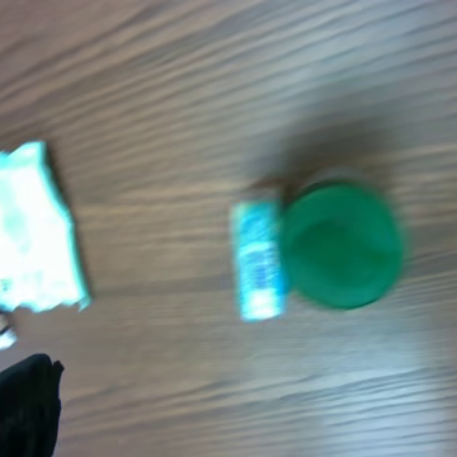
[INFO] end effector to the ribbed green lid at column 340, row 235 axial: 11.2 centimetres
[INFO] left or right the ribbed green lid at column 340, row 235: right
